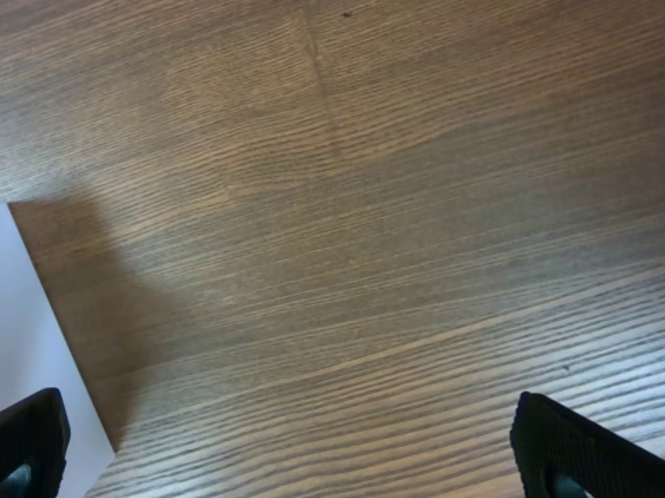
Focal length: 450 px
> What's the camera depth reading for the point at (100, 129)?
Approx. 28.0 centimeters
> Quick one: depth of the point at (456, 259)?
Approx. 29.5 centimeters
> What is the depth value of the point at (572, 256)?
Approx. 29.8 centimeters
